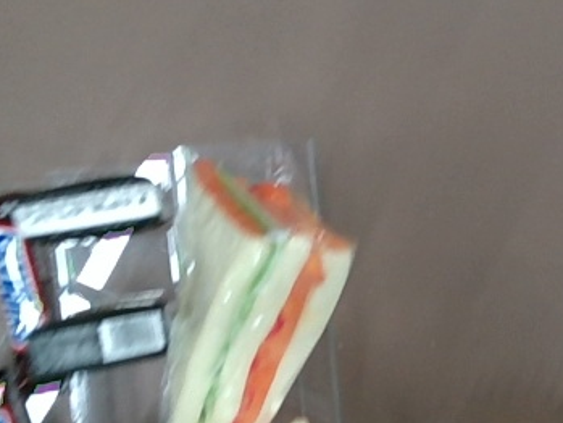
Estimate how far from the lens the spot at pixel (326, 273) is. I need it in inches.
9.3

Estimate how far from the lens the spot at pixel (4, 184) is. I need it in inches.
18.5

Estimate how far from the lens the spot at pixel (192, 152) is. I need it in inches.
19.0

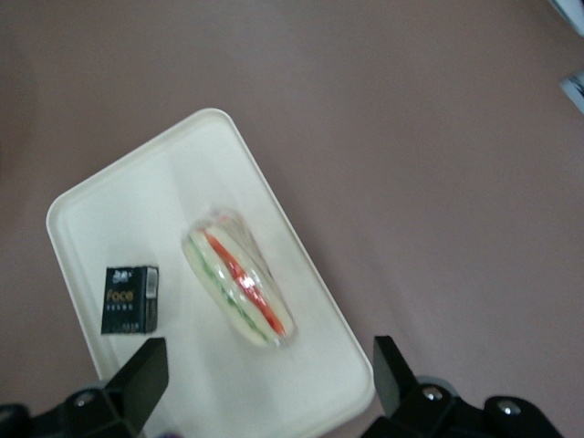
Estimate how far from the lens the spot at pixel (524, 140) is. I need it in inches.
15.0

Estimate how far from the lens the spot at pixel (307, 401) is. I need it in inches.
14.0

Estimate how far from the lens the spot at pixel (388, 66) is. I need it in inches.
16.7

